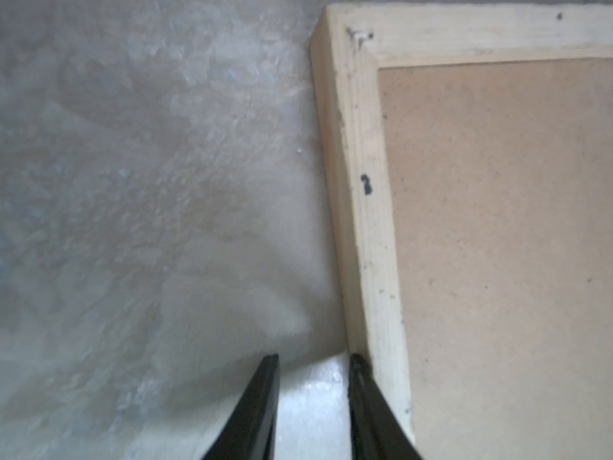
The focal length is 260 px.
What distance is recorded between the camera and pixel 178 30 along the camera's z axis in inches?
3.17

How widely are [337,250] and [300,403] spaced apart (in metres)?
0.058

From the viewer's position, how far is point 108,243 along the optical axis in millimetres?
82

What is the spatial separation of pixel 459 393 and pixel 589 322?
7.5cm

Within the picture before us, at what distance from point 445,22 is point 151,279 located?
0.128 meters

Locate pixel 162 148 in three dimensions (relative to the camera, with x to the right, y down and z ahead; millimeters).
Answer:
(-46, -24, 83)

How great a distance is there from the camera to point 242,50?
0.279ft

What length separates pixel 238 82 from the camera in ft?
0.281

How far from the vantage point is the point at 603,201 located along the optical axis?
0.117 m

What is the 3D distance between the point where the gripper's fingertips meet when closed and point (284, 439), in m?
0.030

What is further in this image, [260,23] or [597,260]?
[597,260]

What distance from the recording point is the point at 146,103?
8.1 centimetres

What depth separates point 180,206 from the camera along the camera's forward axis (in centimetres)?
8.6

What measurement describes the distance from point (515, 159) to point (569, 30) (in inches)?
1.91

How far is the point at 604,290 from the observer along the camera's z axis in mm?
121

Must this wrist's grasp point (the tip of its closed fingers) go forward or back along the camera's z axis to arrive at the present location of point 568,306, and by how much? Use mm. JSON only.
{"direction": "forward", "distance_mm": 22}

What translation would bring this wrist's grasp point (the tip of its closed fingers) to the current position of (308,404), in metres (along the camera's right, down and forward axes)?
(-0.001, 0.016, 0.008)

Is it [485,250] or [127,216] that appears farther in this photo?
[485,250]

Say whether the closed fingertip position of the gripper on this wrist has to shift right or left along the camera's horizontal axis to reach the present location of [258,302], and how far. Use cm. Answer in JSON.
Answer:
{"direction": "left", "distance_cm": 1.9}

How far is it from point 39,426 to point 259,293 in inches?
2.98

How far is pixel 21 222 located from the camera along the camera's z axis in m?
0.077

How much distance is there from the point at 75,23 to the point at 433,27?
0.365ft

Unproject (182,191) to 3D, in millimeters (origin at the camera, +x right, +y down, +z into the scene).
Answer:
(-41, -12, 86)

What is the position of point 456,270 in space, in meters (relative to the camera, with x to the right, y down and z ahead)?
(0.061, 0.015, 0.104)

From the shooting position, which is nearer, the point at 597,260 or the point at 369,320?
the point at 369,320
